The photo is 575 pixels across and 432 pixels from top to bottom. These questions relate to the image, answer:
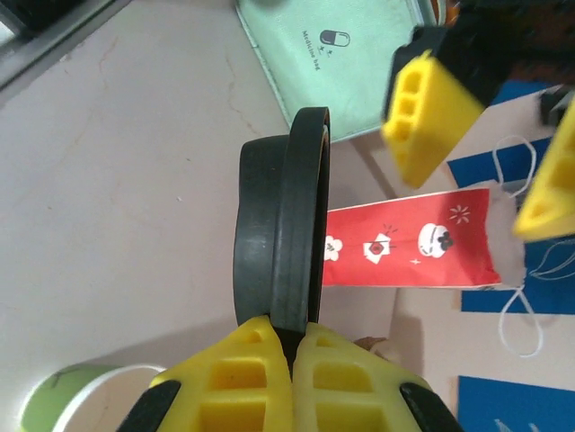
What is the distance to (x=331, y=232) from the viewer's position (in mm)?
502

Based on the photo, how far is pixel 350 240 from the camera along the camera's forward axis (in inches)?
18.93

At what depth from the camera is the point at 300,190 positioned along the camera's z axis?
0.277ft

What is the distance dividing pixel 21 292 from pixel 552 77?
1.208ft

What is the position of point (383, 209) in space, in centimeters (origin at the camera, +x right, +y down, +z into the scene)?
(12.6, -0.9, 45.6)

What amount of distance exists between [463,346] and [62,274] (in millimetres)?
668

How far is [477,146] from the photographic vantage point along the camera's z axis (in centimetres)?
72.0

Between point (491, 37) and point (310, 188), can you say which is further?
point (491, 37)

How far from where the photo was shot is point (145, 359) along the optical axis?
0.332 metres

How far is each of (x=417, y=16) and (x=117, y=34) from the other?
12.77 inches

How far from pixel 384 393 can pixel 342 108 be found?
18.47 inches

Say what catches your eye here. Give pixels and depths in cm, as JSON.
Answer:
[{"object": "lid", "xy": [283, 243], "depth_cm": 8.1}]

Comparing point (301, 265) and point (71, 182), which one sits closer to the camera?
point (301, 265)

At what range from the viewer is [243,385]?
7.3 cm

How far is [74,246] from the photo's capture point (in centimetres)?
30.0

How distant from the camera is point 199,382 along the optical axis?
0.208ft

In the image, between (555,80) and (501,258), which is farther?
(501,258)

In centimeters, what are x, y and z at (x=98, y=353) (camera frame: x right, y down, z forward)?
(-16.2, 11.8, 30.2)
